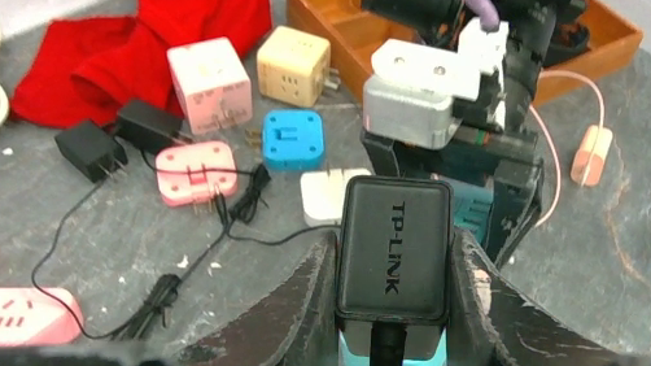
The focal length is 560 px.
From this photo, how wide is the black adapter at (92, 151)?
2.1 inches
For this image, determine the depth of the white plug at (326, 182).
Looks like 19.6 inches.
